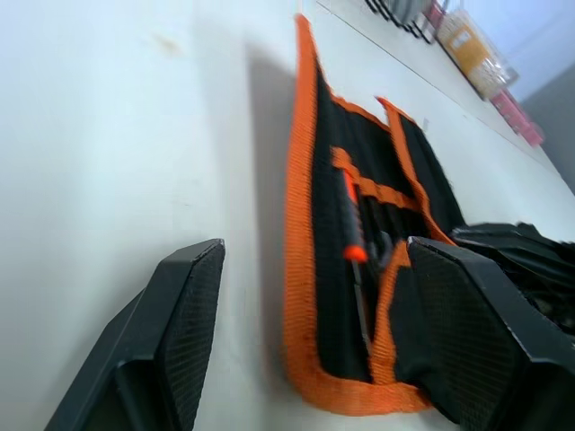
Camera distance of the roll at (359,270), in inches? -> 4.6 in
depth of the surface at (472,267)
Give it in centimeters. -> 7.2 cm
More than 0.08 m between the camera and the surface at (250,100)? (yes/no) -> Yes
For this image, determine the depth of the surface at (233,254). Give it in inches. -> 4.5 in
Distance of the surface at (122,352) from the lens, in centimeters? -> 5.7 cm
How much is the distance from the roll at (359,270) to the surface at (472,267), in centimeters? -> 4.7 cm
